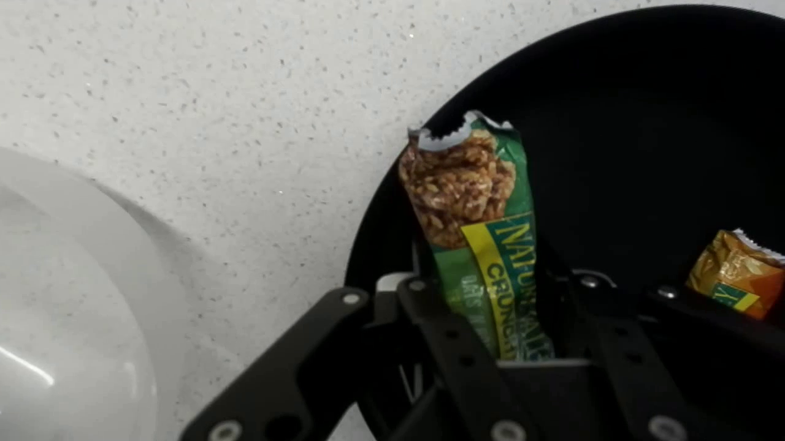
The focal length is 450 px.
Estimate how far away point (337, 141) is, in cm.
24.5
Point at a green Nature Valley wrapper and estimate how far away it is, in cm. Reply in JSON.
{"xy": [462, 169], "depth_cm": 14.6}
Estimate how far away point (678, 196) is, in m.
0.26
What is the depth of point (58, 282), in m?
0.26
